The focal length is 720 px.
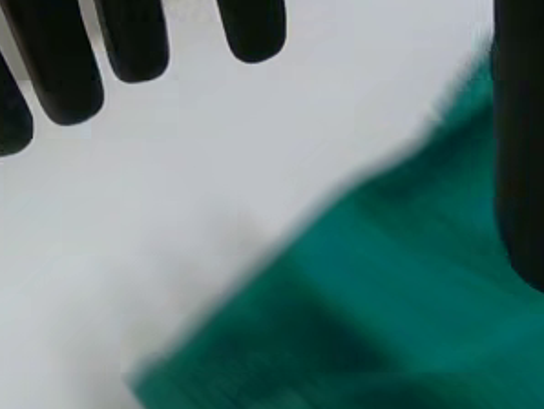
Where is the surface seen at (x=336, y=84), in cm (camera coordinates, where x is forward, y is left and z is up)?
(38.1, -3.4, 6.3)

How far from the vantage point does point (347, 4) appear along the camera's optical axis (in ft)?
1.521

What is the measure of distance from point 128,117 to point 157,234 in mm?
155

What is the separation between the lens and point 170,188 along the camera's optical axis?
1.194 ft

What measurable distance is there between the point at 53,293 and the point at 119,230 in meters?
0.044

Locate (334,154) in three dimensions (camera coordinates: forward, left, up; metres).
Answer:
(0.328, -0.028, 0.023)

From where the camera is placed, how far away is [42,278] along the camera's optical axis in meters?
0.344

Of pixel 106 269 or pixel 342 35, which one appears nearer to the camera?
pixel 106 269

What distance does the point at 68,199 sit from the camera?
403 millimetres

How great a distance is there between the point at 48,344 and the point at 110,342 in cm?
3.5

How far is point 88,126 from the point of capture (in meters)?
0.483

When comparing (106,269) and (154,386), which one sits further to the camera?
(106,269)

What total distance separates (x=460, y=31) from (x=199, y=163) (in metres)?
0.150

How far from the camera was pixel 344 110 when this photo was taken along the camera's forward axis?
357mm

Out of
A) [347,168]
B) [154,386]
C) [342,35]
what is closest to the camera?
[154,386]

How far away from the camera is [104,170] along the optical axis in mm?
415

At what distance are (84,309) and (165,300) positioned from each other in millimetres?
43

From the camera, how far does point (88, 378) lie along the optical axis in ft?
0.876

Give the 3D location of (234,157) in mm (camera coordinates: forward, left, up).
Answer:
(364, 19, 23)

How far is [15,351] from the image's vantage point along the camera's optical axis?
0.992 ft

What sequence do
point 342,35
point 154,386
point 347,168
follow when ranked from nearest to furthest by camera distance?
point 154,386, point 347,168, point 342,35

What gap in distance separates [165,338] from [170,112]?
205 mm
